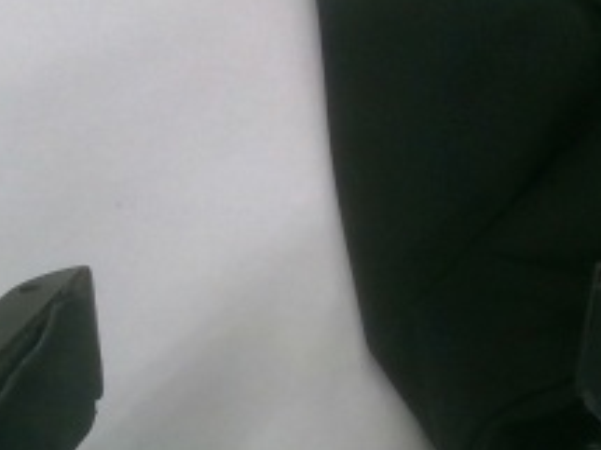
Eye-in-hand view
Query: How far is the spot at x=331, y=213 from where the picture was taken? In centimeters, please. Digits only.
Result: 18
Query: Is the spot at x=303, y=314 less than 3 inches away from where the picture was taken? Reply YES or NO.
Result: NO
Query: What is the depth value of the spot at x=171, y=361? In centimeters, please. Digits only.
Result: 14
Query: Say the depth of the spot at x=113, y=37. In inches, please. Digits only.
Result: 7
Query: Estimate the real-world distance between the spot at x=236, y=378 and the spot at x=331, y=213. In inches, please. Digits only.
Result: 2
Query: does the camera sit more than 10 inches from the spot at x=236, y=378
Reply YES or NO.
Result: NO
